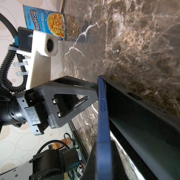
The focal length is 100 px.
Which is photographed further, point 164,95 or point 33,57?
point 33,57

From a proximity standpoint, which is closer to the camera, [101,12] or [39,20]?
[101,12]

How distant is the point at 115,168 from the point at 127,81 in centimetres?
9.1

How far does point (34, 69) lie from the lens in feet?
0.56

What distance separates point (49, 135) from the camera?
66.8 centimetres

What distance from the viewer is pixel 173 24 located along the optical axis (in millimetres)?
70

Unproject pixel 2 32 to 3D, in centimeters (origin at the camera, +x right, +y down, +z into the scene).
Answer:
(-34.9, -22.0, 46.9)

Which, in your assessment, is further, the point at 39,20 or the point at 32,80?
the point at 39,20

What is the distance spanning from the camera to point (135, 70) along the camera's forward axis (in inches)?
4.36

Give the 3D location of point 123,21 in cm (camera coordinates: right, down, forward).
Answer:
(4.1, -7.9, 11.8)

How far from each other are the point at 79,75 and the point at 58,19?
0.20 meters

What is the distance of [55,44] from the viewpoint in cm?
17.9

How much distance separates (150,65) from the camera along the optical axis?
3.64 inches

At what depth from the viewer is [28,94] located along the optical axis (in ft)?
0.50

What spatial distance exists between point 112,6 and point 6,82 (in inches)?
7.89

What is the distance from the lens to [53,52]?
0.587 ft

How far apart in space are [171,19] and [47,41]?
6.28 inches

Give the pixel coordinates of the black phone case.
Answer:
(149, 124)
